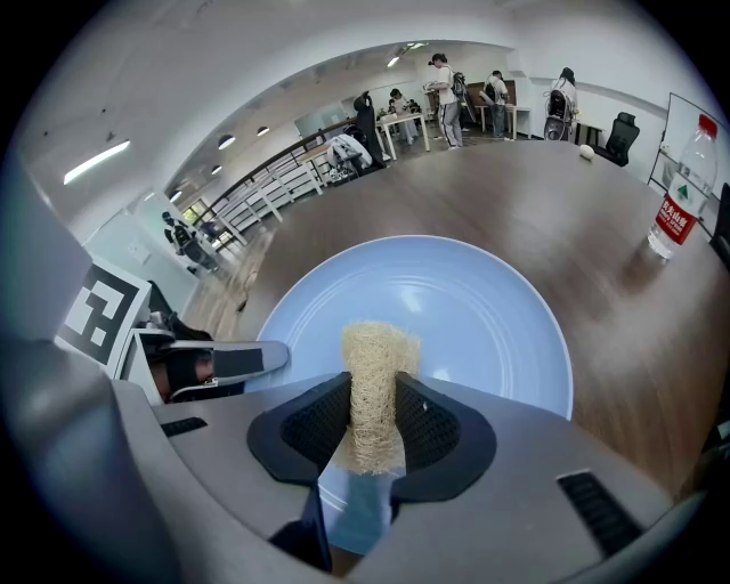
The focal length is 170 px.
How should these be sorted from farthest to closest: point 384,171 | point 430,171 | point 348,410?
1. point 384,171
2. point 430,171
3. point 348,410

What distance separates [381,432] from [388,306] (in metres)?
0.106

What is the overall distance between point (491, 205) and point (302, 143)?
162.70 inches

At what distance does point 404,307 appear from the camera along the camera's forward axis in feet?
0.521

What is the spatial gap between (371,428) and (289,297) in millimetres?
143

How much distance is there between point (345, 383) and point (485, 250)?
0.191 m

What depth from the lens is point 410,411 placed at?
8.2 cm

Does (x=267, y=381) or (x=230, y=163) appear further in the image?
(x=230, y=163)

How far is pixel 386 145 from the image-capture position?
2.802 metres

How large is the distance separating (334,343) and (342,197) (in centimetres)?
35.5

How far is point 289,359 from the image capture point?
156 millimetres

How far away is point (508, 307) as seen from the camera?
0.112 metres

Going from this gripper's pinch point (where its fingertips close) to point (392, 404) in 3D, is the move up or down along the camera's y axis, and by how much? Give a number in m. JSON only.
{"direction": "down", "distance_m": 0.020}

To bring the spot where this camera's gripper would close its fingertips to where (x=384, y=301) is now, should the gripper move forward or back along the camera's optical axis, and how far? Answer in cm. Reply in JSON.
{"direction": "forward", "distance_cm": 6.1}

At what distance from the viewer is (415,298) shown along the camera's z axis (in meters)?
0.158

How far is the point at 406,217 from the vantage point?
250mm

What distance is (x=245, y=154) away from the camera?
9.692ft

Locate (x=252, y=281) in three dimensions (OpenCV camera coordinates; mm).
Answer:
(-1481, -128, 1873)

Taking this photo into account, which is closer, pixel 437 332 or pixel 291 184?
pixel 437 332

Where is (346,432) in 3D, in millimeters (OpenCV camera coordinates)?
(-18, 97, 99)

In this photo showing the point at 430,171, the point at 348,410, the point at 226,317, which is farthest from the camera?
the point at 226,317

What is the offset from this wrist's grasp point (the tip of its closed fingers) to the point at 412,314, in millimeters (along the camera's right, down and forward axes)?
(42, -32, 47)

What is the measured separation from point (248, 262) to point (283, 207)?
155.1cm

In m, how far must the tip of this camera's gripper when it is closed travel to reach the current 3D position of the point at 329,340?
0.067

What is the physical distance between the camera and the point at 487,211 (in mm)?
204

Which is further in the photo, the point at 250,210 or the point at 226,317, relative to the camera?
the point at 250,210

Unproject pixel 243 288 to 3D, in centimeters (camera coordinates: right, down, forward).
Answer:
(-163.9, -4.5, 188.8)
